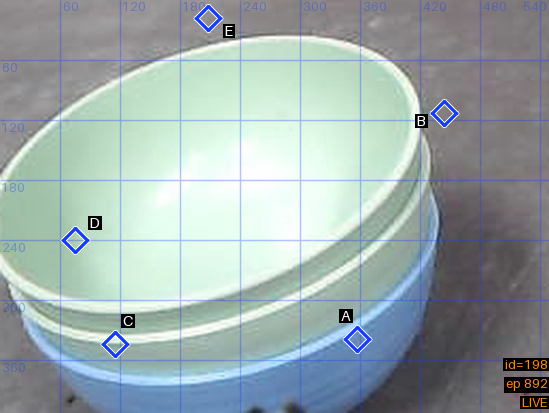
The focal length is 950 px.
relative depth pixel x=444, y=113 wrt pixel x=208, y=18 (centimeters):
-19.1
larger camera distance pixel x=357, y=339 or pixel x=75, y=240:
pixel x=75, y=240
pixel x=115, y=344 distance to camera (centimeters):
24.9
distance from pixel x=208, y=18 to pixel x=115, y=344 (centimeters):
44.5
